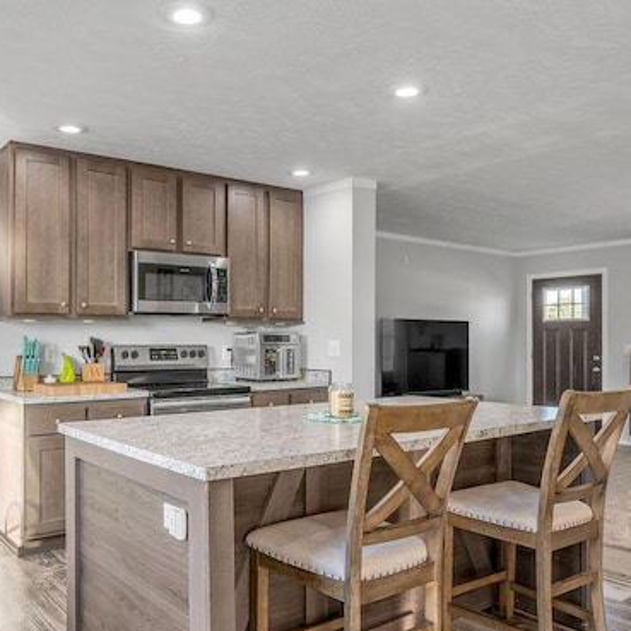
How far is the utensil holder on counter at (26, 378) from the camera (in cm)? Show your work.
Opposite edges: (20, 355), (20, 391)
Actual size ≈ 22.7 cm
Size in pixels = 391 - 355 = 36 px
Focal length ≈ 670 px
Depth = focal length · actual size / size in pixels = 670 · 22.7 / 36 = 422.5 cm
